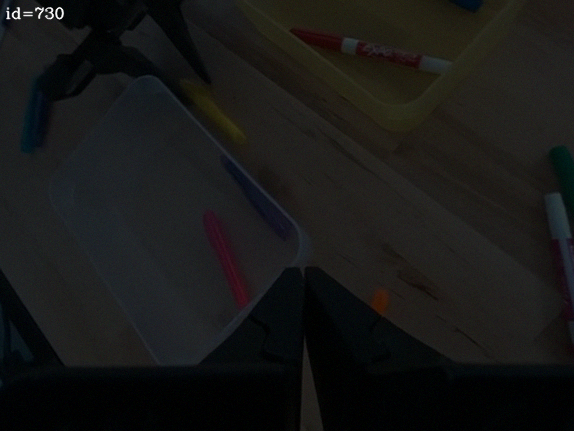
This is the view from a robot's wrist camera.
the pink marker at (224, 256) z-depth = 11.9 inches
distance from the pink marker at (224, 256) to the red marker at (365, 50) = 7.4 inches
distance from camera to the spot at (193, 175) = 13.1 inches
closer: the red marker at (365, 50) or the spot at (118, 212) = the red marker at (365, 50)
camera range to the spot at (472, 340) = 10.0 inches
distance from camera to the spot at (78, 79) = 12.1 inches
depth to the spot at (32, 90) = 15.9 inches
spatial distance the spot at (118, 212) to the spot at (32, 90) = 7.5 inches
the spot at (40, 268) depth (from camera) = 14.5 inches
